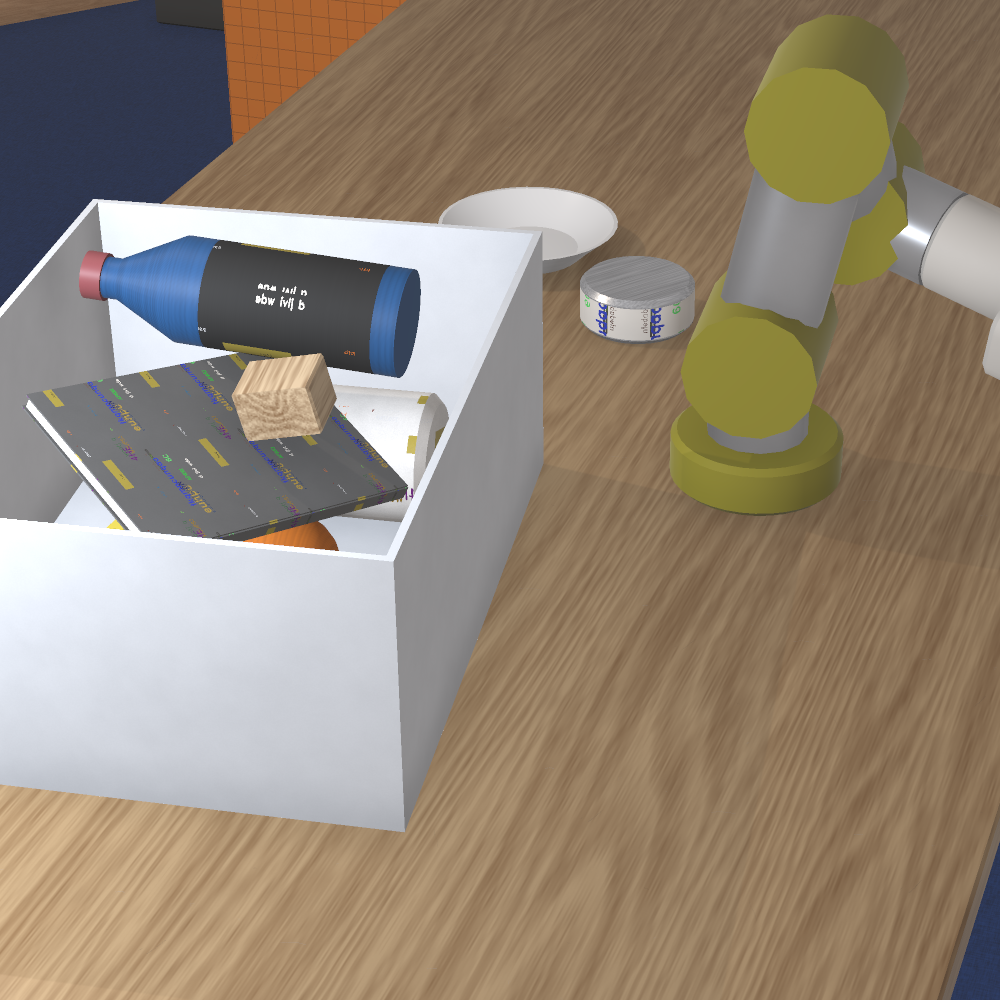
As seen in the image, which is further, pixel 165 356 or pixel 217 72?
pixel 217 72

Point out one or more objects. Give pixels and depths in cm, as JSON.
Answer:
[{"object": "plate", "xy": [544, 211], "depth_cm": 195.2}, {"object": "block", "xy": [284, 397], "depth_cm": 140.8}]

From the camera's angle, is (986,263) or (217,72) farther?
(217,72)

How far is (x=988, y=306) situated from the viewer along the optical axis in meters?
1.53

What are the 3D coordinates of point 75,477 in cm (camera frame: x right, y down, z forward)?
(-27.9, -1.5, 159.4)

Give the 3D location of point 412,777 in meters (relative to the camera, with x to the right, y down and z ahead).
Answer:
(-0.047, 0.148, 1.296)

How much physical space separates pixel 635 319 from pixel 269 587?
602mm

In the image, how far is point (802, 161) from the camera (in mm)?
1439

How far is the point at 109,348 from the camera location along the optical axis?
1635mm

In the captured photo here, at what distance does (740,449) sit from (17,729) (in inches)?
20.20

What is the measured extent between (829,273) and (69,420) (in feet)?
1.57

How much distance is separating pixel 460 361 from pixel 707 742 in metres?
0.36

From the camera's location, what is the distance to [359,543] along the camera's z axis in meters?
1.54

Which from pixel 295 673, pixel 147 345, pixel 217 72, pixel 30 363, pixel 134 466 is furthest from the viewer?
pixel 217 72

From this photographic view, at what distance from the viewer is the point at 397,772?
1270mm

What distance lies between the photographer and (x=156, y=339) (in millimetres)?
1632

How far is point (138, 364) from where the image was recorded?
5.397 feet

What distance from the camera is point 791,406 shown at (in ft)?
5.00
